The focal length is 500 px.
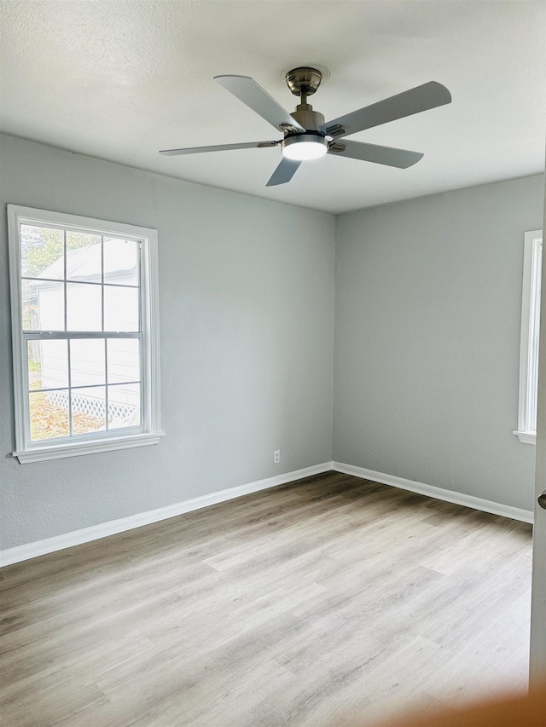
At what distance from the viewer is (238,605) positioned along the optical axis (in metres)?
2.62

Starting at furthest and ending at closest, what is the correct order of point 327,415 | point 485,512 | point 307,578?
point 327,415 → point 485,512 → point 307,578

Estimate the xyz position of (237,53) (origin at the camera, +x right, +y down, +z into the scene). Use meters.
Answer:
(-0.14, -1.25, 2.01)

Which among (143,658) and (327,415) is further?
(327,415)

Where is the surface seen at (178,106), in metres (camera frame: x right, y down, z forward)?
(-0.47, -1.29, 2.50)

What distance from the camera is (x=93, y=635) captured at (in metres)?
2.37

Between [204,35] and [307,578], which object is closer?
[204,35]

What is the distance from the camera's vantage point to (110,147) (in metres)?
3.11

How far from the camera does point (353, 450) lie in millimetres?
4996

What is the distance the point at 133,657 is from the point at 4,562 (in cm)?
131

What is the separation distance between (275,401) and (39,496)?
7.02 feet

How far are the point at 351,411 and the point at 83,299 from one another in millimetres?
2774

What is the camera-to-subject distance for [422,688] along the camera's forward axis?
1994 millimetres

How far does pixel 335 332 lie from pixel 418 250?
3.88 feet

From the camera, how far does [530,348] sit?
3.74 meters

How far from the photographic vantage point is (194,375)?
396 cm

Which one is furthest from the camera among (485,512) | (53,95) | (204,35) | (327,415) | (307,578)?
(327,415)

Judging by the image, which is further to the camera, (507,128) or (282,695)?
(507,128)

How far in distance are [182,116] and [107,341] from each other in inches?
62.9

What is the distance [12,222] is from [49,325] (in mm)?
655

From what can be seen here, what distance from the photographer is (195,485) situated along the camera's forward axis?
4.02m

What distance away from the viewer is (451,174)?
363cm

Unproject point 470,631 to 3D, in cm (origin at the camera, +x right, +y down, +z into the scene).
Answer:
(95, 129, 240)
